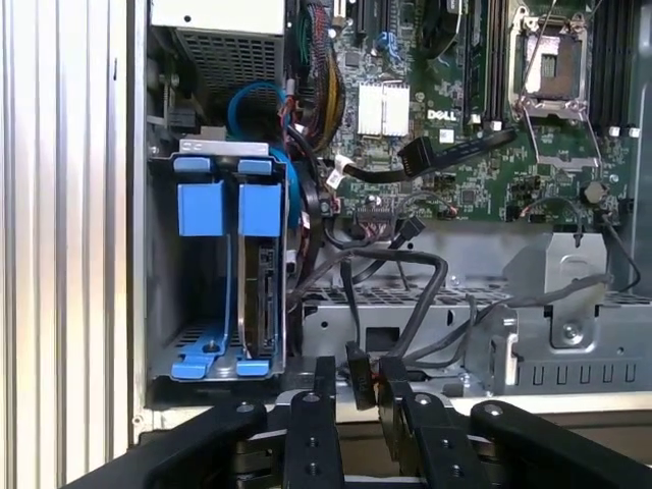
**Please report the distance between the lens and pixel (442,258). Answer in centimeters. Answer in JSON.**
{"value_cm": 37.5}

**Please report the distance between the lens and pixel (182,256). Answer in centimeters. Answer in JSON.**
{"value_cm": 27.2}

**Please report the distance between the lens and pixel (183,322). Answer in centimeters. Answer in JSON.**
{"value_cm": 28.4}

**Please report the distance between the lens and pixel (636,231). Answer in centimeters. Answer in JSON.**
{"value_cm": 37.6}

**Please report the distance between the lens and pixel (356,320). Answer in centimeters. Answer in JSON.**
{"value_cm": 26.9}

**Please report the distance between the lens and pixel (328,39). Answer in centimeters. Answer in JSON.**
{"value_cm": 26.6}

